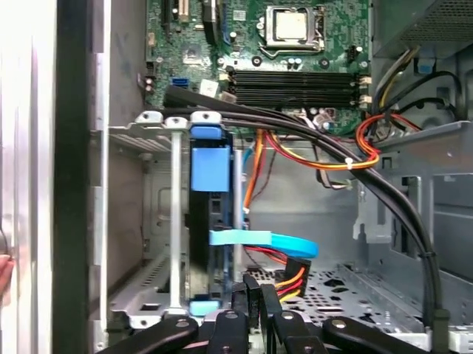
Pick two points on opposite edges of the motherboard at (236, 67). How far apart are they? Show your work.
True size ≈ 24.4 cm
Edges: (146, 67), (369, 67)
Size in pixels = 369 - 146 = 223 px
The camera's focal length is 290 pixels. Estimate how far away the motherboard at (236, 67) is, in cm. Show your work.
Distance = focal length · true size / size in pixels = 290 · 24.4 / 223 = 31.7 cm
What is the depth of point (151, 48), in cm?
31.6
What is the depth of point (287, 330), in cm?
9.6
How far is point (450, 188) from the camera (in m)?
0.201
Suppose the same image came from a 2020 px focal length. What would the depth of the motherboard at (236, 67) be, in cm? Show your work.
Distance = focal length · true size / size in pixels = 2020 · 24.4 / 223 = 221.0 cm
